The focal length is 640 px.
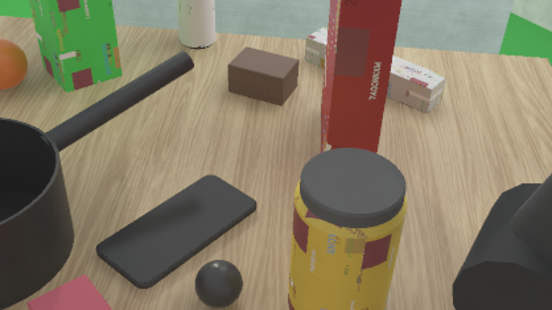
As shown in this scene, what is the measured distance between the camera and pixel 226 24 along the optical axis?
1.28m

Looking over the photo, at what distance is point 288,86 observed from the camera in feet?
2.77

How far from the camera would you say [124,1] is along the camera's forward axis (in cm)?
127.4

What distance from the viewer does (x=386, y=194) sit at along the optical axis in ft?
1.58

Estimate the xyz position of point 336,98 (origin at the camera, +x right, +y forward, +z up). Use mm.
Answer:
(58, 607, 54)

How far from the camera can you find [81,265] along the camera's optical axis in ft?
2.04

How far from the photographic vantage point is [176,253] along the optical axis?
0.62m

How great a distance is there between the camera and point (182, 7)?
0.91m

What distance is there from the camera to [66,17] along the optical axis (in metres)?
0.80

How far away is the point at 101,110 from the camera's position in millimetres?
645
